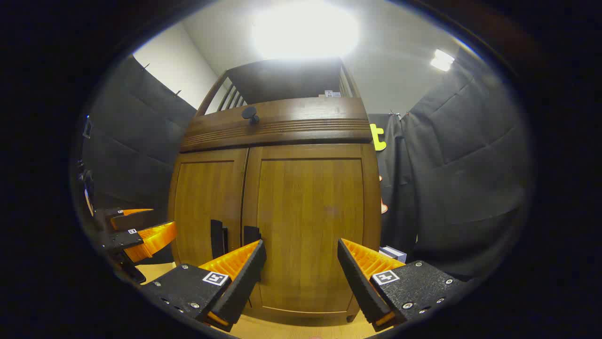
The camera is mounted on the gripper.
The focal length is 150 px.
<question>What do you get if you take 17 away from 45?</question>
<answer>Taking 17 away from 45 leaves 28.</answer>
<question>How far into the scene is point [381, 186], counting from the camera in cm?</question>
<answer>Roughly 91.8 centimeters from the viewpoint.</answer>
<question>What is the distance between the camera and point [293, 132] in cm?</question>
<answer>Roughly 30.4 centimeters.</answer>
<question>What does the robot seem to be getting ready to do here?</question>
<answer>Open the wooden cabinet</answer>
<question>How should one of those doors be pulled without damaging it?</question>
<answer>Grip the handle and pull gently</answer>
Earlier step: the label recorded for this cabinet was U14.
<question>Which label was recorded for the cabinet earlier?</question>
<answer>The recorded label was U14.</answer>
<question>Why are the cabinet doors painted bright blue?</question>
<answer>The cabinet doors aren't blue; they are brown wood.</answer>
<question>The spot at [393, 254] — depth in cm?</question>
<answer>It's roughly 33.3 centimeters from the lens.</answer>
